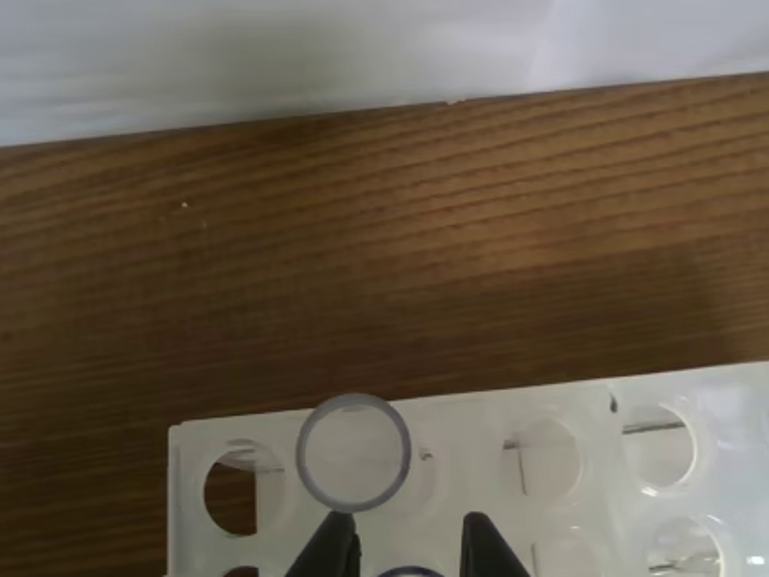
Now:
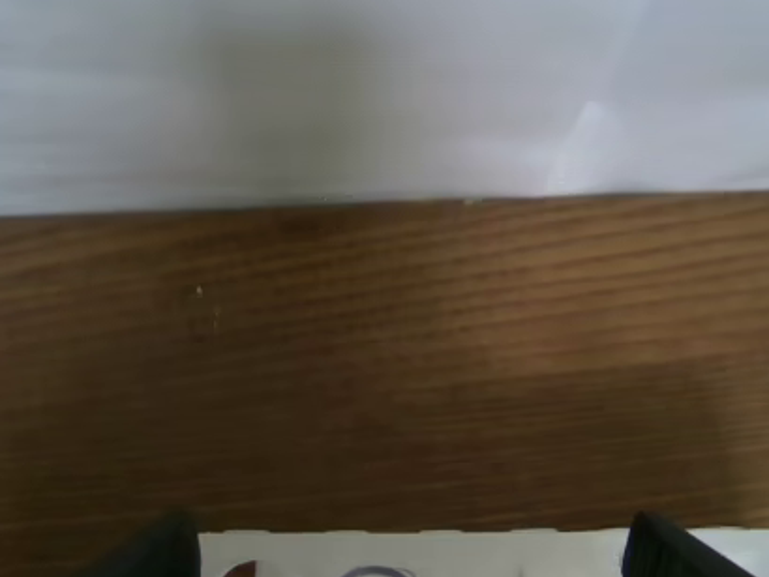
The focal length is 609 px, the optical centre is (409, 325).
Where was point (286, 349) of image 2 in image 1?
[276, 257]
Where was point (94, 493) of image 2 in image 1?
[96, 406]
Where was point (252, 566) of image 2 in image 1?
[256, 465]
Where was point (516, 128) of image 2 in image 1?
[494, 11]
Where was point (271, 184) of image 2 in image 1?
[249, 93]
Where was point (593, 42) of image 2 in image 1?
out of view
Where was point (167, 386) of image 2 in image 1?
[160, 300]
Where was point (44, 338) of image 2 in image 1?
[33, 261]
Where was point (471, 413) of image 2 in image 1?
[466, 307]
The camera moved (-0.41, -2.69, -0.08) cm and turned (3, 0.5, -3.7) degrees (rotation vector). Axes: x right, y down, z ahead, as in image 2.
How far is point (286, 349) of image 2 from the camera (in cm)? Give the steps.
In image 1: (276, 257)
Lens distortion: small
Without the rotation = (276, 257) rotated by (-3, -0.5, 3.7) degrees = (275, 280)
Parallax in y = 280 - 349 = -69 px
Pixels from centre = 280 - 325 = -45 px
Depth = (focal length * move down - pixels from centre * move ahead) / parallax = (609 * (-2.69) - (-45) * (-0.08)) / (-69) = (-1638.21 - 3.6) / (-69) = -1641.81 / (-69) = 23.8 cm
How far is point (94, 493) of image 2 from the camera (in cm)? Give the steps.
In image 1: (96, 406)
Lens distortion: small
Without the rotation = (96, 406) rotated by (-3, -0.5, 3.7) degrees = (81, 418)
Parallax in y = 418 - 493 = -75 px
Pixels from centre = 418 - 325 = 93 px
Depth = (focal length * move down - pixels from centre * move ahead) / parallax = (609 * (-2.69) - 93 * (-0.08)) / (-75) = (-1638.21 - (-7.44)) / (-75) = -1630.77 / (-75) = 21.7 cm
